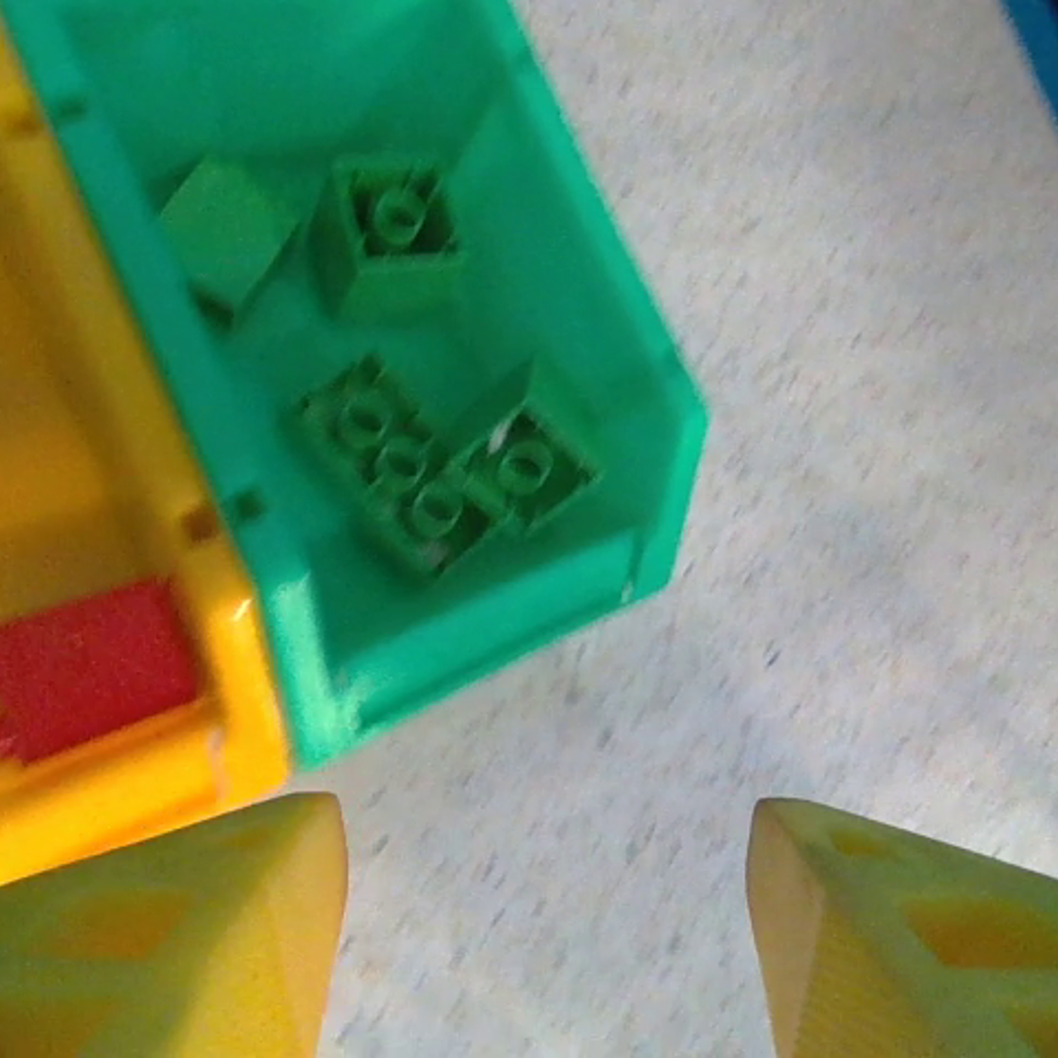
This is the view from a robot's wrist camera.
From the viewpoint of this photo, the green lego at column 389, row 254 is 241 mm away.
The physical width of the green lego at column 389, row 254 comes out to 44 mm.
